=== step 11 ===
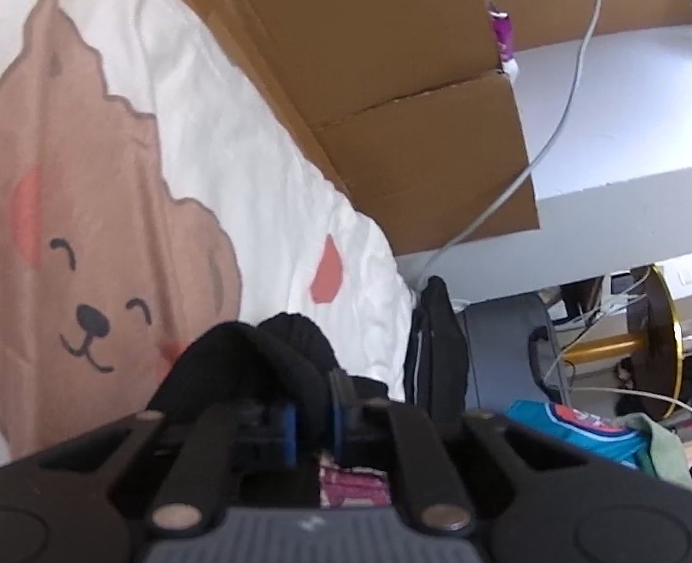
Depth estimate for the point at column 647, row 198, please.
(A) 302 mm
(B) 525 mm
(B) 525 mm
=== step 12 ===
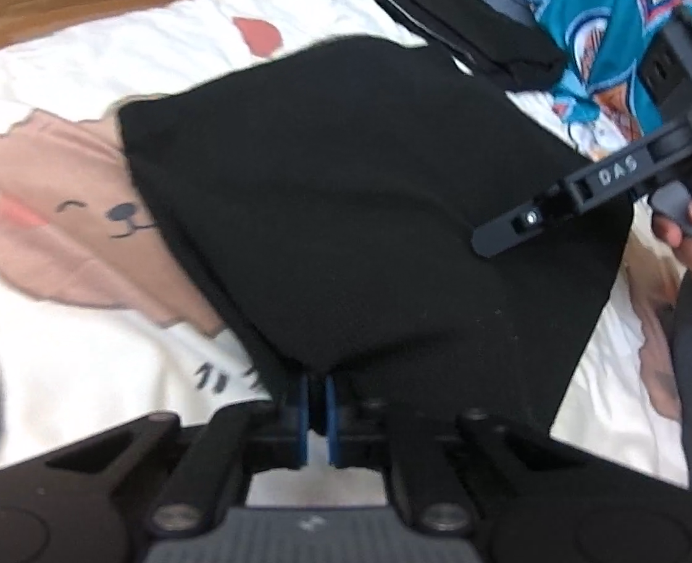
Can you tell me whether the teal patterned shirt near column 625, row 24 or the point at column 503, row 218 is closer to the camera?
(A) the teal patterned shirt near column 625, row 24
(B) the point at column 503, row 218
(B) the point at column 503, row 218
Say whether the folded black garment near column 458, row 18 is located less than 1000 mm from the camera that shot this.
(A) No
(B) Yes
(B) Yes
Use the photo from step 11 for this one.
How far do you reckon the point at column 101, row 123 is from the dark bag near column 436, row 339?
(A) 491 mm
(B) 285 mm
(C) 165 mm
(A) 491 mm
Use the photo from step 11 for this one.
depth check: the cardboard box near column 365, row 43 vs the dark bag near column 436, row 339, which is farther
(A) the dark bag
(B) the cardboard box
(A) the dark bag
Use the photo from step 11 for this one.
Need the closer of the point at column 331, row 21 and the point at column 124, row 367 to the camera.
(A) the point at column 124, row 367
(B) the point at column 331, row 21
(A) the point at column 124, row 367
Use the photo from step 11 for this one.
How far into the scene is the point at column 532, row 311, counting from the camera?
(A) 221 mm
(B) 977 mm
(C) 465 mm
(B) 977 mm
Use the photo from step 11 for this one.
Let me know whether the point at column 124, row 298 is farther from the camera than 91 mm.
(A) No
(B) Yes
(B) Yes
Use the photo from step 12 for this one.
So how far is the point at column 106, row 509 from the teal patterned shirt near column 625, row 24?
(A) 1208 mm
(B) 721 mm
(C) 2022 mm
(B) 721 mm
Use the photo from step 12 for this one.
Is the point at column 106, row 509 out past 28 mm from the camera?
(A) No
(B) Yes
(B) Yes
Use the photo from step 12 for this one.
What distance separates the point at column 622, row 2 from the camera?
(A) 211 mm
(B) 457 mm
(B) 457 mm
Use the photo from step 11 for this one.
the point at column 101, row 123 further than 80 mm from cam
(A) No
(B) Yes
(B) Yes
